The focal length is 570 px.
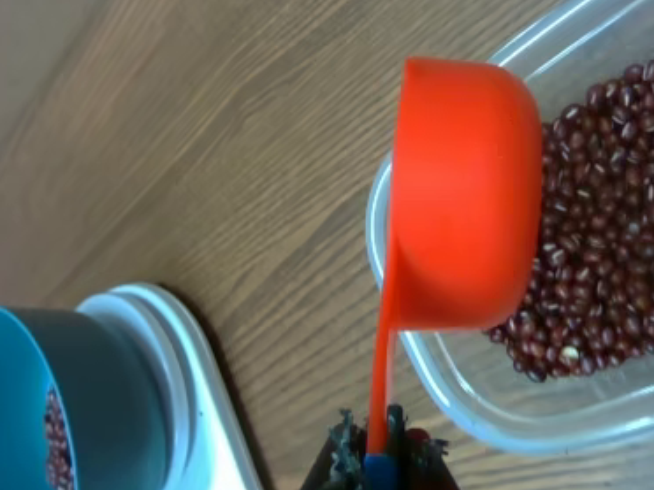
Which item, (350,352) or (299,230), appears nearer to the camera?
(350,352)

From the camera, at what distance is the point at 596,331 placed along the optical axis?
194mm

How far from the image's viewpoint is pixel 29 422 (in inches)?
16.38

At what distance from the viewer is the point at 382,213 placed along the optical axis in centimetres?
19.8

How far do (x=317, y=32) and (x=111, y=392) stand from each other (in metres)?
0.22

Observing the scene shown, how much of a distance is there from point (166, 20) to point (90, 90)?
0.10m

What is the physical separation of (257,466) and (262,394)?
0.05 m

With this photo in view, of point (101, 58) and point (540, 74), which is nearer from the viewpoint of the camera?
point (540, 74)

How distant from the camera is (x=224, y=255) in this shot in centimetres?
37.2

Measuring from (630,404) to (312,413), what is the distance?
0.20 metres

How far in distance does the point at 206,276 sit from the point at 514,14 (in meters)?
0.25

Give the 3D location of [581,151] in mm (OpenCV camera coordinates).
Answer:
(91, -33, 195)

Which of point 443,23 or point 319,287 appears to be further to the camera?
point 319,287

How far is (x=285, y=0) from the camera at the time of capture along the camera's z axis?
0.33 metres

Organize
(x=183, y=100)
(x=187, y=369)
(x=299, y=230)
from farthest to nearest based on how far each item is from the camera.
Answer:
1. (x=183, y=100)
2. (x=187, y=369)
3. (x=299, y=230)

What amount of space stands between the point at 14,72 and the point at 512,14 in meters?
0.43

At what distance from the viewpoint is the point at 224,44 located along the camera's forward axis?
367mm

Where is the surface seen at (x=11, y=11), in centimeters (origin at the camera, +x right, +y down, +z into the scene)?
(-23.1, -17.3, 45.0)

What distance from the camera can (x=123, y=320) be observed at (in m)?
0.37

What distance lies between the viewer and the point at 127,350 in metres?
0.34

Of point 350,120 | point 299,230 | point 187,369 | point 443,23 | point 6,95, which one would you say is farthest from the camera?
point 6,95

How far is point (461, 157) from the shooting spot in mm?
102

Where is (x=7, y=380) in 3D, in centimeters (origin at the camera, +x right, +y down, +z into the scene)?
(-21.0, 9.0, 40.4)
